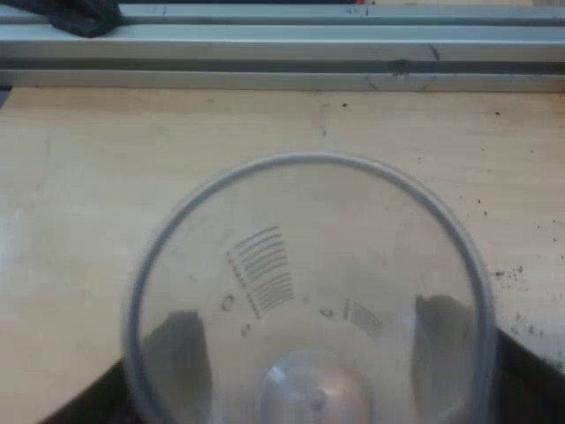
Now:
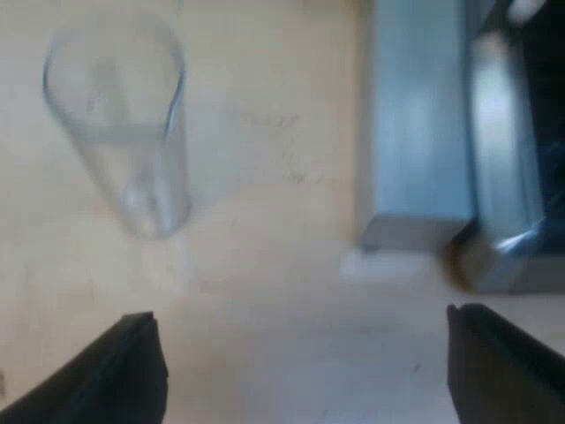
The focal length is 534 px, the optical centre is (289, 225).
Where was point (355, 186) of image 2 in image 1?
out of view
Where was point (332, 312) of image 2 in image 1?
out of view
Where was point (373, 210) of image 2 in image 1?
out of view
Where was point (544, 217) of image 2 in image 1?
out of view
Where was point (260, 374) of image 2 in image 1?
out of view
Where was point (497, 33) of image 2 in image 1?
out of view
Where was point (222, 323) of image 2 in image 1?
out of view
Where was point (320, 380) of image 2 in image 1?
out of view
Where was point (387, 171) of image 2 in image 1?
out of view
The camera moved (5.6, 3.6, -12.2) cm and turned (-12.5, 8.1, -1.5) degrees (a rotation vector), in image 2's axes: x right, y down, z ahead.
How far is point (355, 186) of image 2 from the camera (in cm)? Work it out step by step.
Match in image 1: out of view, so can't triangulate
Depth by eye ≈ 32.6 cm
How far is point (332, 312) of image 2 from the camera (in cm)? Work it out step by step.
Match in image 1: out of view, so can't triangulate
Depth by eye ≈ 30.0 cm
